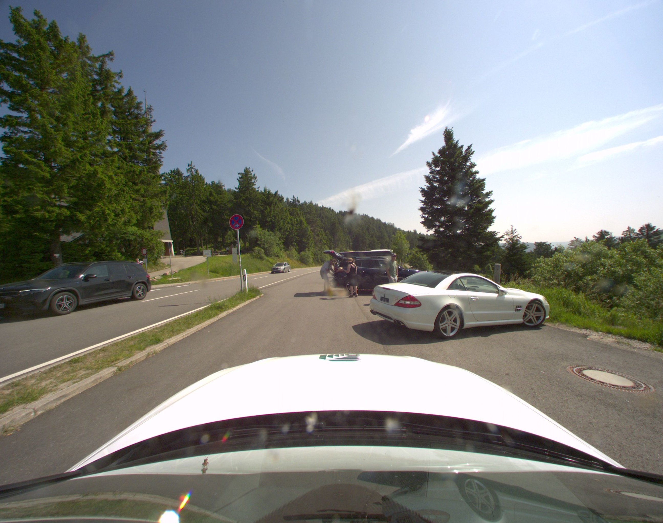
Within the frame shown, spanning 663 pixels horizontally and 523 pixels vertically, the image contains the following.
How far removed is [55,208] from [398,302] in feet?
74.2

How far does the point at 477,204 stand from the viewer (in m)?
17.9

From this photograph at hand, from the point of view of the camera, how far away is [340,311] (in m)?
7.41

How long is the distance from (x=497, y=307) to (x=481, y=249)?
13435 mm

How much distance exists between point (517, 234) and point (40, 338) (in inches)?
1310

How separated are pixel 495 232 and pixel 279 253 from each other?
46.4m

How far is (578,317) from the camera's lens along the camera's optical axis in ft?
20.5

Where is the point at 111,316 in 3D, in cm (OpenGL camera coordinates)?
(-653, -161, -721)

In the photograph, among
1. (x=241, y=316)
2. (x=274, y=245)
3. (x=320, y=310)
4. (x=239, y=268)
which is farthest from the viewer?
(x=274, y=245)

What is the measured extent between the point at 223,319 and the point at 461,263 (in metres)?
16.3

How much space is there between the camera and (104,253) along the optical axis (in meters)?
22.4

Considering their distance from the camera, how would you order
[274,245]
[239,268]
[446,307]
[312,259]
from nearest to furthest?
[446,307], [239,268], [274,245], [312,259]

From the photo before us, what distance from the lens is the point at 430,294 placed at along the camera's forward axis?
16.2 ft

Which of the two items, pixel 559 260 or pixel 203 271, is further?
pixel 203 271

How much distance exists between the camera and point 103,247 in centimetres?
2150

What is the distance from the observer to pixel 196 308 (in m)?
8.06

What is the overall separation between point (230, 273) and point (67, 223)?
15074mm

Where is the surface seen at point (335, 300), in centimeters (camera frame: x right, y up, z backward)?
(-2, -148, -924)

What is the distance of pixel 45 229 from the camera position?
17.1m

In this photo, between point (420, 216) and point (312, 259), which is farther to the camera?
point (312, 259)

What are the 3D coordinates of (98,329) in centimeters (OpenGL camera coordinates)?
(-549, -159, -574)

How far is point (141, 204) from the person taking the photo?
79.6ft

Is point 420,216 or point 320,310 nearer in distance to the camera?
point 320,310
